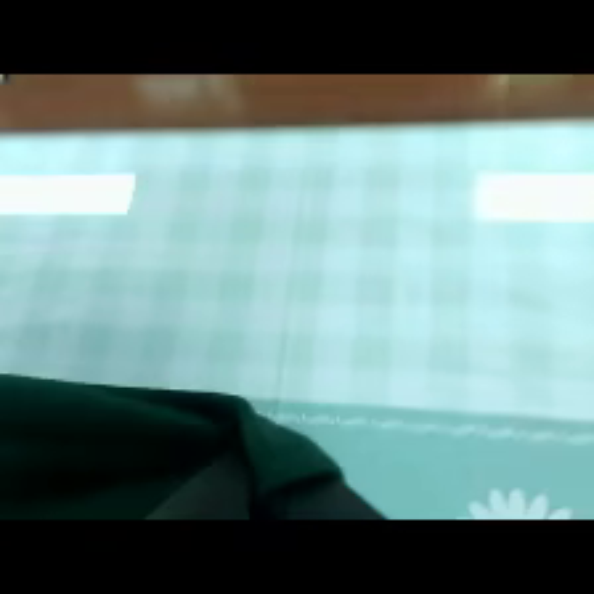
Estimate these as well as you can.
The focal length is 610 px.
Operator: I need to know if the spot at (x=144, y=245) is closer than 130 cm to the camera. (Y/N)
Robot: Y
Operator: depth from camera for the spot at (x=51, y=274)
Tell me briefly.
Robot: That's 76.2 cm.
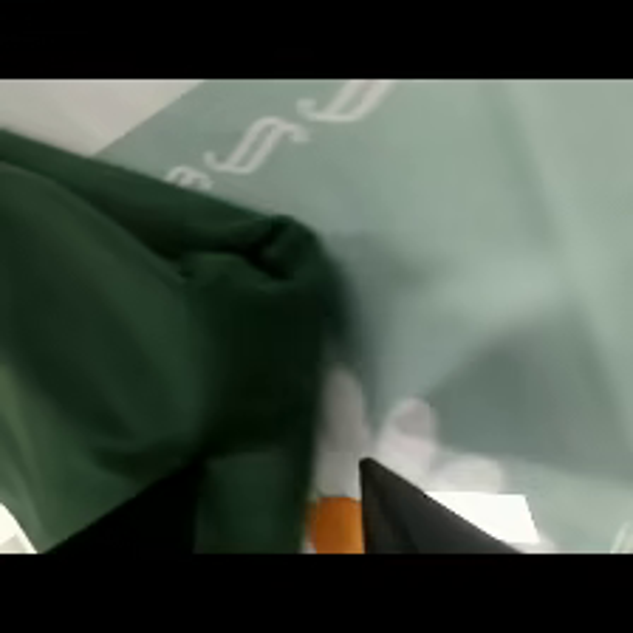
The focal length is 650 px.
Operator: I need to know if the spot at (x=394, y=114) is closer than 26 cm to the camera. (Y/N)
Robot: Y
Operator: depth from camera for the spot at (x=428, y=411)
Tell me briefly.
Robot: That's 17.1 cm.
